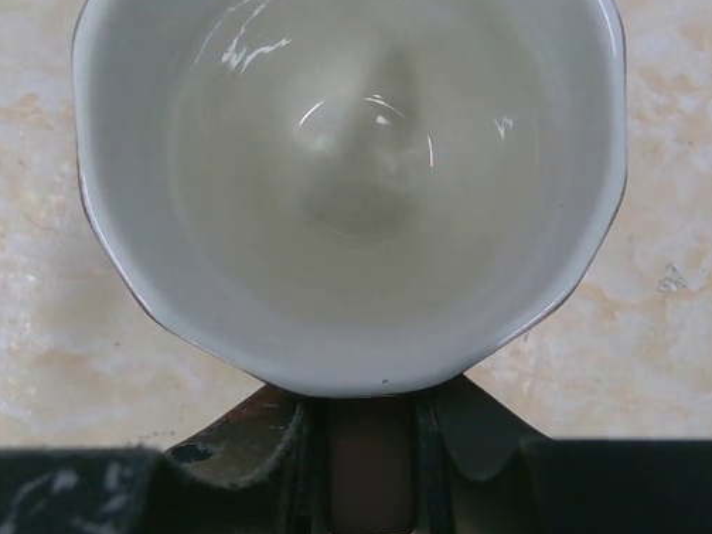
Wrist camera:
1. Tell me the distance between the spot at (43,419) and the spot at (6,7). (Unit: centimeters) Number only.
15.0
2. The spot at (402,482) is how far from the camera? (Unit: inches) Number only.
3.7
